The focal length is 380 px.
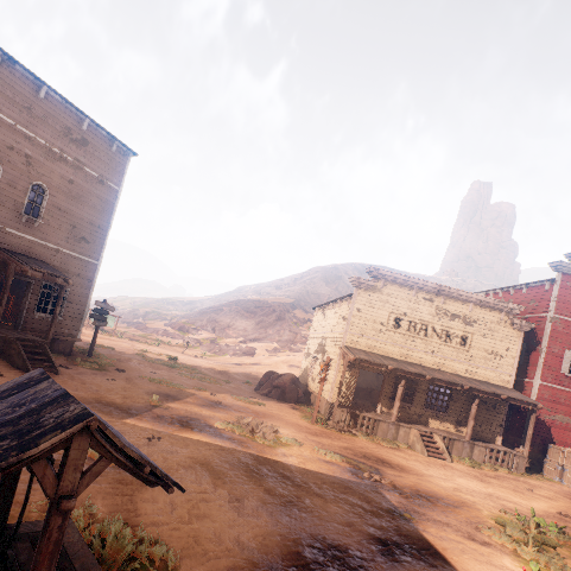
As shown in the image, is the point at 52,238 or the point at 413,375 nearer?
the point at 52,238

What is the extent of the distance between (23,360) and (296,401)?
15.6 m

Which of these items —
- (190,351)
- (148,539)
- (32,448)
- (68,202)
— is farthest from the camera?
(190,351)

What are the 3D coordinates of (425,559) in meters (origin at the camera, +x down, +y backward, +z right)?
(5.18, -6.99, 2.61)

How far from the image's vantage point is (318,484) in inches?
375

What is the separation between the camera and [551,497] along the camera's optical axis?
15.9 metres

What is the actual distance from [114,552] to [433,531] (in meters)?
7.31

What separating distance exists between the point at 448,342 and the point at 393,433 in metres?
6.43

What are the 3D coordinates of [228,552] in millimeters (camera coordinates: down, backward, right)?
(4016, -5299, -859)

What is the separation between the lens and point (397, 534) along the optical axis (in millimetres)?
7771

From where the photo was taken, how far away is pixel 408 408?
21564mm

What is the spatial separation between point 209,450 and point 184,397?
718cm

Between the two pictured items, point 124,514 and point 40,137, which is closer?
point 124,514

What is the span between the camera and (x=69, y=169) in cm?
1688

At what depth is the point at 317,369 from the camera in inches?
1002

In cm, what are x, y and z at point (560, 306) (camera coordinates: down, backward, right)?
(143, -2385, 1591)

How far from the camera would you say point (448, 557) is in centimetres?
739

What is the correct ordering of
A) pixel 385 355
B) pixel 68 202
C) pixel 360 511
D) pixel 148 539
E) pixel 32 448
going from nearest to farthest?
pixel 32 448, pixel 148 539, pixel 360 511, pixel 68 202, pixel 385 355

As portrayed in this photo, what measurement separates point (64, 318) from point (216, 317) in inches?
1686

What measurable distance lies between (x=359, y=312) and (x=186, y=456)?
49.4ft

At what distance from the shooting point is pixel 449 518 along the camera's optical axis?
386 inches

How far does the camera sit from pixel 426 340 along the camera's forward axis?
22.3m

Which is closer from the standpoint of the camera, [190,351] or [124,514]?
[124,514]
